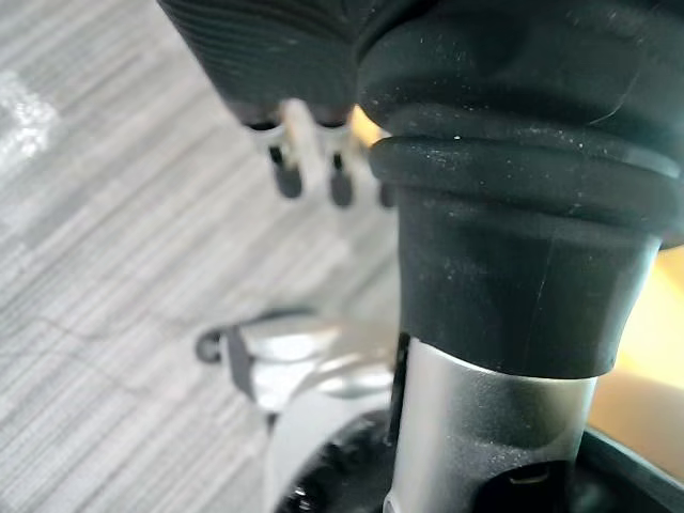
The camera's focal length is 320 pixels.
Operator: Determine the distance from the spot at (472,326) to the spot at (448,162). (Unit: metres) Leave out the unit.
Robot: 0.036
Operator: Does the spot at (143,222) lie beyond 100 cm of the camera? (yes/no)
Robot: no
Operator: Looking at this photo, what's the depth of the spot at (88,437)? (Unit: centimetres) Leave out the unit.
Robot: 49.7
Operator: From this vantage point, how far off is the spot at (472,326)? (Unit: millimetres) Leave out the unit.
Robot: 73
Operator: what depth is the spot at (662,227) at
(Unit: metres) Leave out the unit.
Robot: 0.064
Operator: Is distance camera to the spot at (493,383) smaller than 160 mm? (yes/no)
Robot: yes
